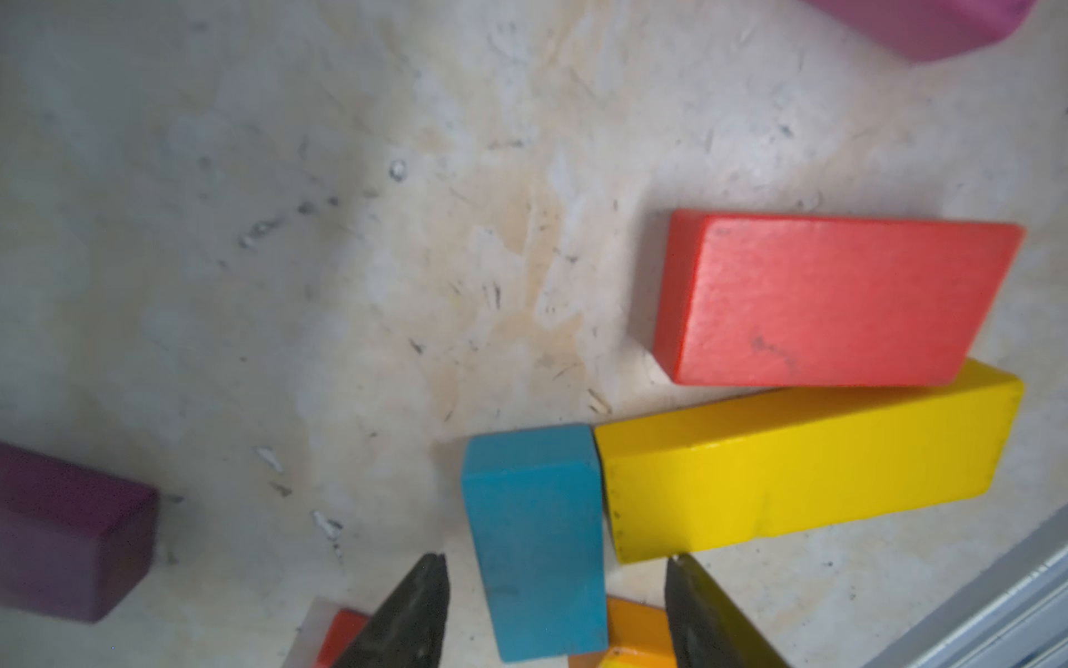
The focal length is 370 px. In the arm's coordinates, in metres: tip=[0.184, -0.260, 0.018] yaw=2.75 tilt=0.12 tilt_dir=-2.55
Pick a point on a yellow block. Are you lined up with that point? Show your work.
Yellow block: at (796, 468)
Spot straight below the gripper: (545, 561)
Offset right in the picture ≈ 0.053 m
Offset up in the picture ≈ 0.031 m
Picture right, in the arm's axes = (cos(yaw), sin(yaw)) = (cos(2.75), sin(2.75)) = (-0.924, 0.382)
Picture up, in the arm's axes = (-sin(yaw), cos(yaw)) = (-0.382, -0.924)
Move = offset right × picture right + offset up × picture up = 0.053 × (-0.924, 0.382) + 0.031 × (-0.382, -0.924) = (-0.061, -0.008) m
Goal = tip + move = (0.184, -0.260) + (-0.061, -0.008) = (0.123, -0.268) m
Distance to move = √((-0.061)² + (-0.008)²) = 0.062 m
Lined up (within 0.02 m)? 0.062 ≥ 0.02, so no
